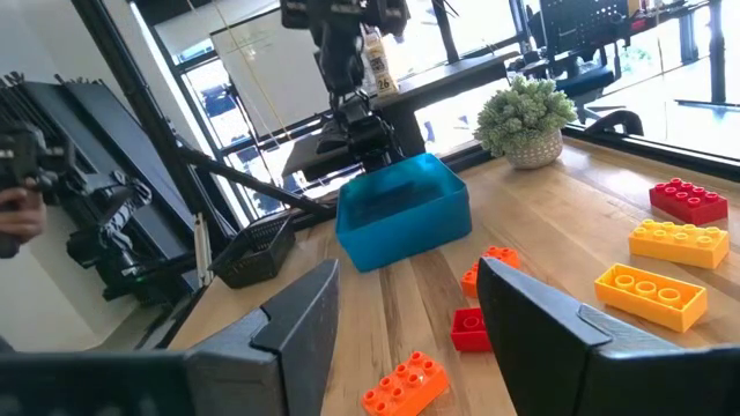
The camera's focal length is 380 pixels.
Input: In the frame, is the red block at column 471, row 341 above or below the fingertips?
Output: Below.
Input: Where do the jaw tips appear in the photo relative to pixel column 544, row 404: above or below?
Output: Above.
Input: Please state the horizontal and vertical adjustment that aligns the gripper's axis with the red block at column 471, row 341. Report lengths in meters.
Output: Right 0.067 m; down 0.158 m.
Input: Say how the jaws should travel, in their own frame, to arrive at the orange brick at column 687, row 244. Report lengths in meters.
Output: Right 0.253 m; down 0.084 m; forward 0.191 m.
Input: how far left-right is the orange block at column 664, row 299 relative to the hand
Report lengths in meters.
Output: Right 0.199 m.
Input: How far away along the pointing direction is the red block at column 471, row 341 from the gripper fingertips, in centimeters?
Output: ~15.9 cm.
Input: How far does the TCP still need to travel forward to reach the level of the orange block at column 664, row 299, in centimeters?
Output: ~13.6 cm.
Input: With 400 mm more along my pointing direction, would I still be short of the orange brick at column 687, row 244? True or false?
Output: False.
